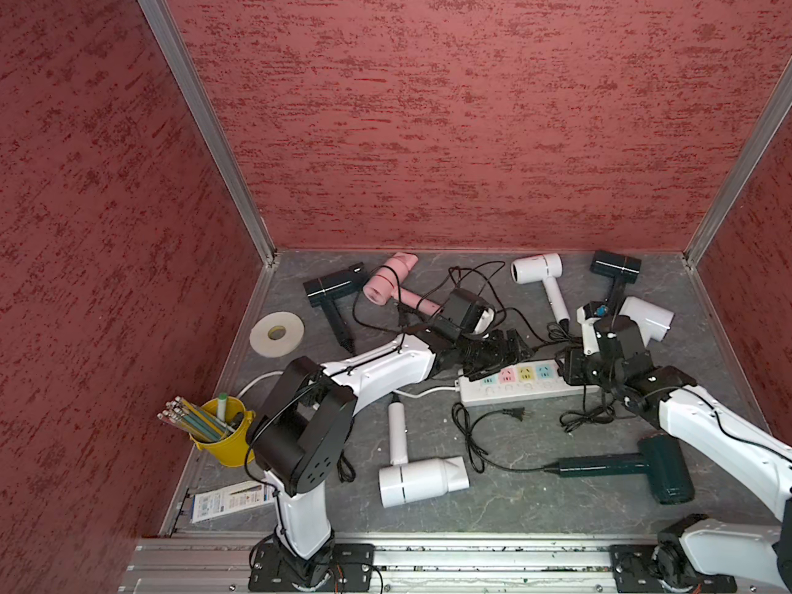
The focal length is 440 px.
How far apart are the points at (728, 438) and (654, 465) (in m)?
0.359
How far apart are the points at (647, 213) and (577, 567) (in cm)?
84.1
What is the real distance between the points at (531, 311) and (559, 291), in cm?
8.8
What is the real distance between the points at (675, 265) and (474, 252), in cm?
55.1
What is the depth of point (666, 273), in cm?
118.8
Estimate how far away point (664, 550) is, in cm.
66.8
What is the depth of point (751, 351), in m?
1.034
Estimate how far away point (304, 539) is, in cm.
60.7
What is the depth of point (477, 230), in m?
1.202
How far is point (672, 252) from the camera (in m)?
1.245
